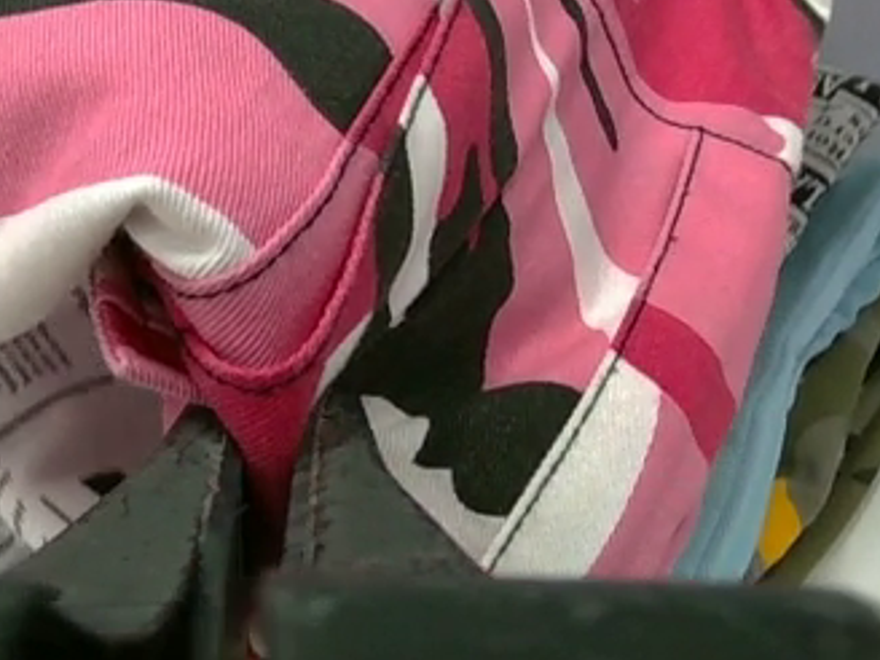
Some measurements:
The forward offset of the trousers at column 291, row 148 from the gripper's fingertips along the gripper's axis is 8 millimeters.
